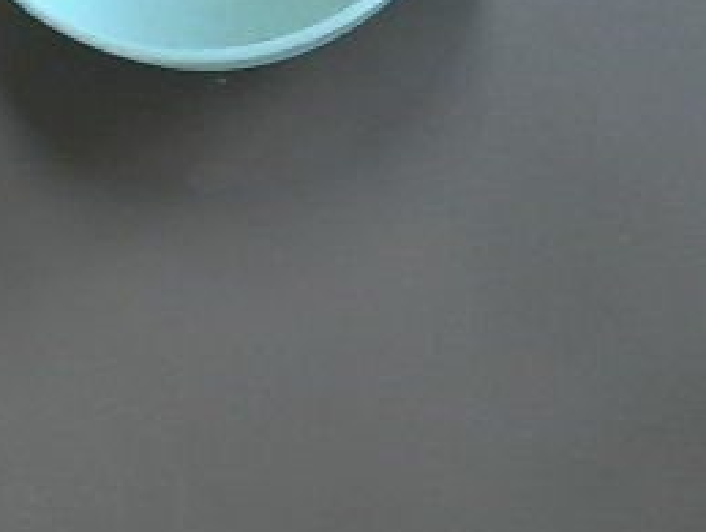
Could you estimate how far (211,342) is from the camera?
0.330 metres

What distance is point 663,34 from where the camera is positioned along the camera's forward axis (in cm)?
33.7

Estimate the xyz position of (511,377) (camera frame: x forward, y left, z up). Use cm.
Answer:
(32.7, -4.0, -2.9)

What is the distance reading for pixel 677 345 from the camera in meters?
0.327

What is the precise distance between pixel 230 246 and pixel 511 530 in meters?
0.102

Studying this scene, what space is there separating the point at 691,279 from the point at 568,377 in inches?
1.54

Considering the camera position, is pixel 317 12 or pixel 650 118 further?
pixel 650 118

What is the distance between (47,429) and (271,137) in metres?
0.098

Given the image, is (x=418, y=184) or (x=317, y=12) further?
(x=418, y=184)

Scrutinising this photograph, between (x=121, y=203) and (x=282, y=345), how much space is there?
58 mm

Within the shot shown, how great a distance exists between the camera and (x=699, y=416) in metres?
0.325

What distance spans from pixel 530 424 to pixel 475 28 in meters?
0.104

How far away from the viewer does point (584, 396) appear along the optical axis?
326 millimetres

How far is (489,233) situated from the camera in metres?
0.331

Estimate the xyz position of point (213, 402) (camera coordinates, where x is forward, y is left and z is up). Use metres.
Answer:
(0.328, 0.036, -0.036)

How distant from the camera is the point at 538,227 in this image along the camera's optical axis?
33.1 cm

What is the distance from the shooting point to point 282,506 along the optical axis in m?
0.324

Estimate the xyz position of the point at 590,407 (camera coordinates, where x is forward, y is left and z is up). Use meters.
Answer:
(0.325, -0.059, -0.036)

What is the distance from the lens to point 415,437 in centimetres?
32.6

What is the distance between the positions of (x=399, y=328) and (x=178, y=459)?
67 mm
